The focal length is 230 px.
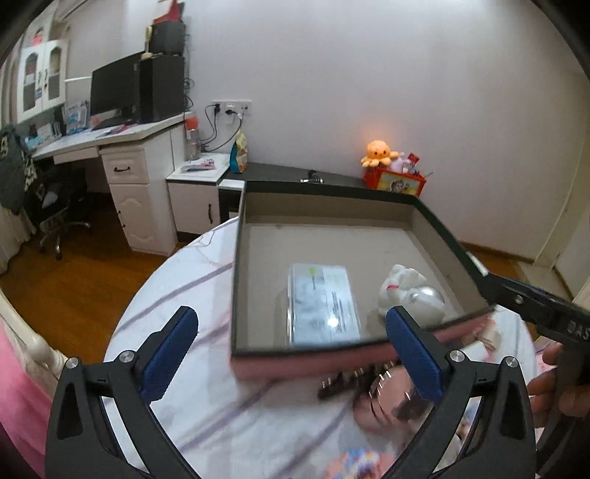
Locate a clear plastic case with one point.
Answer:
(322, 301)

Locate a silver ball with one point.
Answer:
(427, 296)

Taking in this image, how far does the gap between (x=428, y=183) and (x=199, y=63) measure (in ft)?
5.46

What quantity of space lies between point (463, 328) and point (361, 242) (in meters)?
0.18

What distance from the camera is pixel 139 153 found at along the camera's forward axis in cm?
79.0

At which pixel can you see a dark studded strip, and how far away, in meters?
(335,387), 0.151 meters

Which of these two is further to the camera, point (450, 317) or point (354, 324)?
point (450, 317)

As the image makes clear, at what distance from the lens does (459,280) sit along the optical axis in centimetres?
23.5

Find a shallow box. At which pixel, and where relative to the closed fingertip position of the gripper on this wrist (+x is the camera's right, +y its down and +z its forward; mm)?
(432, 220), offset (218, -69, 165)

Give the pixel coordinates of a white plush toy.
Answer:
(399, 282)

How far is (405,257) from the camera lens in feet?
0.97

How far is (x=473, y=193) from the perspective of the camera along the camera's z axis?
1.30 m

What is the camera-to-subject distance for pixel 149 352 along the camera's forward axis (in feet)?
0.22

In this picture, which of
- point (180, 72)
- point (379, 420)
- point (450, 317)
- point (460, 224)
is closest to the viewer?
point (379, 420)

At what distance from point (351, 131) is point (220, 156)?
0.80 metres

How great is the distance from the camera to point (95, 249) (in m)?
1.13

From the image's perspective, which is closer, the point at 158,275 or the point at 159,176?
the point at 158,275

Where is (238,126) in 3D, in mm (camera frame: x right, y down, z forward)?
(-302, -689, 1196)

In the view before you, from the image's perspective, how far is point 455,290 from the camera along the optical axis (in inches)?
9.44

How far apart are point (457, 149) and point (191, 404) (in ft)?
5.73

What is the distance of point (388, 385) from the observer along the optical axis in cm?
11.9

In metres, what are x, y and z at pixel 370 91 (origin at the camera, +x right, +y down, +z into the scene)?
(0.457, -0.855, 1.023)
